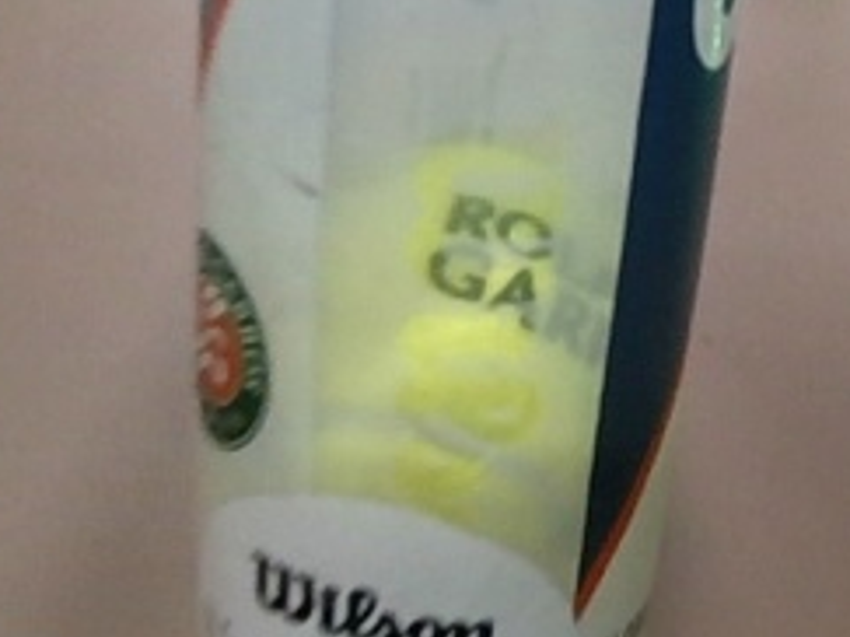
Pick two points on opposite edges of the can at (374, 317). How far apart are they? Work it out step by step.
Real size ≈ 6.9 cm
Edge pixels: (193, 312), (689, 327)
Size in the image = sqrt((689 - 193)^2 + (327 - 312)^2) = 496 px
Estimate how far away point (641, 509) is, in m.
0.199
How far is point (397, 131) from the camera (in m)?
0.162
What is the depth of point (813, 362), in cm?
47.8
